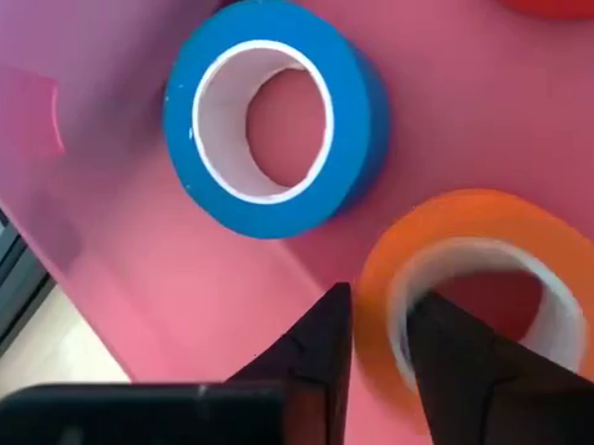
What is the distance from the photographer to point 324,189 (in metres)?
0.10

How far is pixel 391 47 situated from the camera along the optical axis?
0.360ft

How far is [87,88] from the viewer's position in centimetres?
11.2

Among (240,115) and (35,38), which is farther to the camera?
(240,115)

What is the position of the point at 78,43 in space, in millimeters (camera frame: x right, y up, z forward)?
(-53, 44, 104)

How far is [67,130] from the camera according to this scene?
112mm

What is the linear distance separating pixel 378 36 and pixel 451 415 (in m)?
0.10

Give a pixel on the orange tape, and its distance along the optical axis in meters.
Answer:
[496,291], 0.101 meters

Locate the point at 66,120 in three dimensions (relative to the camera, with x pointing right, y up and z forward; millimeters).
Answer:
(-60, 27, 111)

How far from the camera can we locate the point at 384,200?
119 mm

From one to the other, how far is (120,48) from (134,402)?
10.2 cm

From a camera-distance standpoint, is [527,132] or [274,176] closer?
[527,132]

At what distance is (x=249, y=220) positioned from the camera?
11.4 centimetres

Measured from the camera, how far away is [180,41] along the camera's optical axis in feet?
0.40

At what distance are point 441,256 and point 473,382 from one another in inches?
1.33

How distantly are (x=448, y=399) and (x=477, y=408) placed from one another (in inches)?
0.49

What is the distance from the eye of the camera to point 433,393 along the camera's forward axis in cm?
8.1

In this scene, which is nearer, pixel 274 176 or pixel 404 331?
pixel 404 331
